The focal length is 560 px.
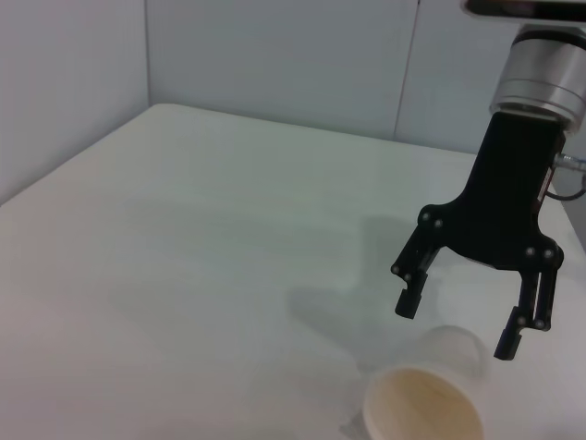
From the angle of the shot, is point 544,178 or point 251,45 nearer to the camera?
point 544,178

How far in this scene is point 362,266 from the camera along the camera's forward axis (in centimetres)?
54.0

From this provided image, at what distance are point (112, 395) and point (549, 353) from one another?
0.34m

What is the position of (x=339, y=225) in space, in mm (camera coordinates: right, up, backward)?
(50, -6, -608)

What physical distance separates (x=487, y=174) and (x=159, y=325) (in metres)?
0.26

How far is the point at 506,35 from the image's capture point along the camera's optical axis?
29.40 inches

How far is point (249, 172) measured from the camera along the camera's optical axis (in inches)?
27.57

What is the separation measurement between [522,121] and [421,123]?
483 millimetres

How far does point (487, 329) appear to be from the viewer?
0.47 meters

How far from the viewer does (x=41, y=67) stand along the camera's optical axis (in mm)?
618

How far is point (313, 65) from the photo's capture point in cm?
81.6

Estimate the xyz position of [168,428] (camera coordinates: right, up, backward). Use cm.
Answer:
(-7.7, -13.0, -35.1)

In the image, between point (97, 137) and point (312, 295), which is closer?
point (312, 295)

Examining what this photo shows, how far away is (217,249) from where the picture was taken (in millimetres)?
538

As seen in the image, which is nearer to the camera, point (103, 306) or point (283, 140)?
point (103, 306)

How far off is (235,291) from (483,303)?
0.22 meters

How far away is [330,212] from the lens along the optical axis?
631 millimetres

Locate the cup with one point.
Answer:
(423,411)
